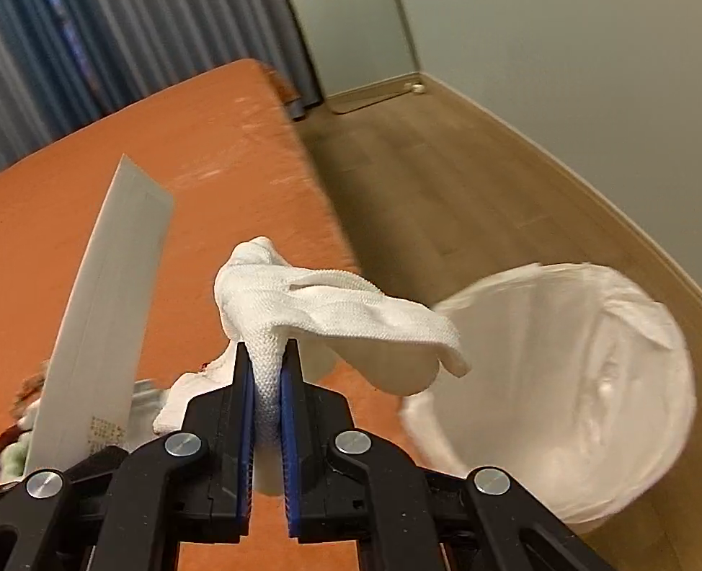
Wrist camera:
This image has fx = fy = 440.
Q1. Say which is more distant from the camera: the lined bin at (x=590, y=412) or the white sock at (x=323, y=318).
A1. the lined bin

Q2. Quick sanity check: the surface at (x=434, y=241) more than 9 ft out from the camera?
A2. no

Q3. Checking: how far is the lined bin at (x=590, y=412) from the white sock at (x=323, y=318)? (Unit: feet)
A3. 1.5 ft

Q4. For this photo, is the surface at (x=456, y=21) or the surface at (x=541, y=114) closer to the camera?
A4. the surface at (x=541, y=114)

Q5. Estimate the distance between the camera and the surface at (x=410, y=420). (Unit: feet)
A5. 1.1 ft

